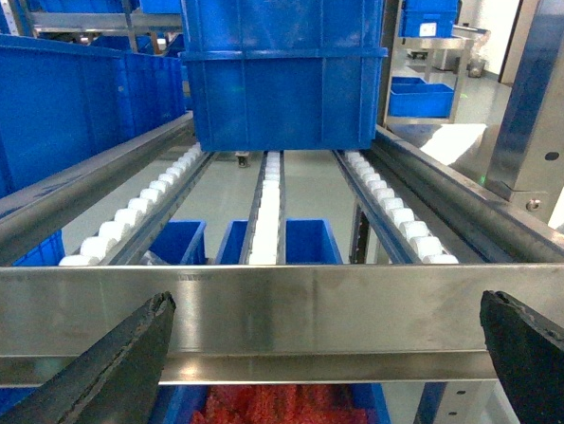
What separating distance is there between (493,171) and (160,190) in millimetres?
390

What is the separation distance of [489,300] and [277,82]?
1.980 ft

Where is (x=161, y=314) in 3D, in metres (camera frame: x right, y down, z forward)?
(-0.029, 0.024, 0.090)

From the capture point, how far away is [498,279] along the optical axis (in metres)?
0.24

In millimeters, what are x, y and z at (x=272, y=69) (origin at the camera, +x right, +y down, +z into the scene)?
(-16, -239, 648)

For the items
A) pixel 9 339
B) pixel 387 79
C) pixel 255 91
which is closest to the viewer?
pixel 9 339

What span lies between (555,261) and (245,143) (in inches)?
20.94

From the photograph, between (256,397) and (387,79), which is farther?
(387,79)

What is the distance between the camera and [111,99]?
671 mm

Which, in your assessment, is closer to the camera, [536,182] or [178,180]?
[536,182]

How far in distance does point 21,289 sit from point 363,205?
1.300 feet

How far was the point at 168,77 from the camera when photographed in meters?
0.95

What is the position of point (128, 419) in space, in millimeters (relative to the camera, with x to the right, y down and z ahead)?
(-32, 43, 79)

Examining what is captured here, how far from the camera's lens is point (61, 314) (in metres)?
0.25

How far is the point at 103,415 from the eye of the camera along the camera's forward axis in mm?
69

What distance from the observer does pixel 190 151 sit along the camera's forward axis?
706mm

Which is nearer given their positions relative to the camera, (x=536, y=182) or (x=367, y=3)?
(x=536, y=182)

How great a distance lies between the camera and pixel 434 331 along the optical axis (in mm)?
255

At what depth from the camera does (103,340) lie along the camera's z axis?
78mm

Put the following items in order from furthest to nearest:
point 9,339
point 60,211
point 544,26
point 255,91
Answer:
point 255,91 > point 60,211 > point 544,26 > point 9,339

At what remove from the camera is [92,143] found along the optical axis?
0.61 m

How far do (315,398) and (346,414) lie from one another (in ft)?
0.26

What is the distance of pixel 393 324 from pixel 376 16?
0.54 metres
